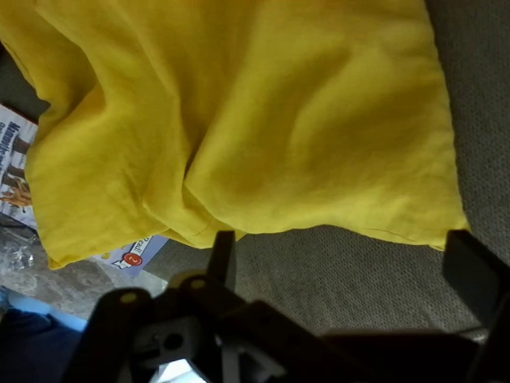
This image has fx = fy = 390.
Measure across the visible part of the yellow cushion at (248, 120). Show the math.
Real span ≈ 32.5 cm
Edges: (38, 132), (448, 110)
Apparent span = √((448 - 38)² + (132 - 110)²) = 411 px
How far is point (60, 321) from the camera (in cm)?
129.7
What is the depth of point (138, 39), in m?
0.26
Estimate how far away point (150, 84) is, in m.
0.28
